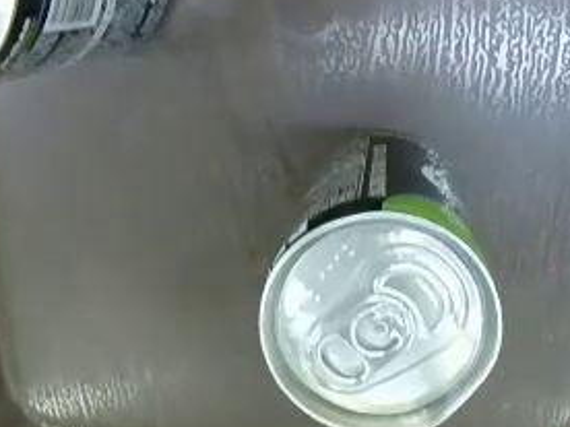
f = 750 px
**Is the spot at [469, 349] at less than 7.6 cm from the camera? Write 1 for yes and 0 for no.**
0

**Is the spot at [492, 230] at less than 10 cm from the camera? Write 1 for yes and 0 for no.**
0

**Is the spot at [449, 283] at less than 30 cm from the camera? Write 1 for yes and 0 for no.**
1

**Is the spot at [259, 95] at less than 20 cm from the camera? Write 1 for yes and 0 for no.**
0

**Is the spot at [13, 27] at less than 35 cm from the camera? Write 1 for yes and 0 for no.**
1

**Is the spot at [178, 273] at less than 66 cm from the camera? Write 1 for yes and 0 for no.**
1

